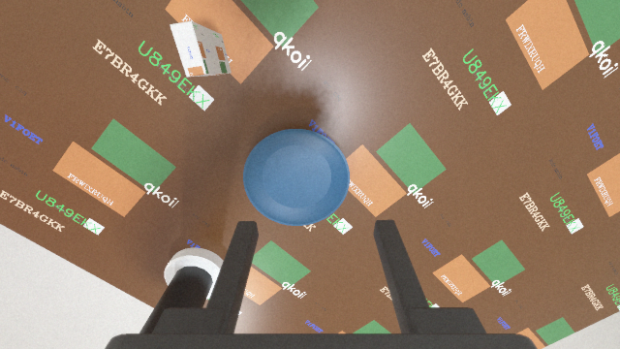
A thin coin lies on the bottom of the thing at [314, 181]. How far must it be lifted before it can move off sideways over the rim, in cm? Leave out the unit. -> 1
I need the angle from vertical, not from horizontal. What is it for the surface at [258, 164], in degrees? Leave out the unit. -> 66
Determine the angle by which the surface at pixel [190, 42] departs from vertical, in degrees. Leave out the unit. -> 89
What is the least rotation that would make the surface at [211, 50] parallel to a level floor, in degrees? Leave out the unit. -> 90
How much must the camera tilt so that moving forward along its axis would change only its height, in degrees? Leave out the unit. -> 23
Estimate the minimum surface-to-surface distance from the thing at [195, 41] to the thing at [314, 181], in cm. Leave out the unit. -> 8
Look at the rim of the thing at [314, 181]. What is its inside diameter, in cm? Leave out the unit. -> 13
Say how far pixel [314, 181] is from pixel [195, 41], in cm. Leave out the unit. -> 20
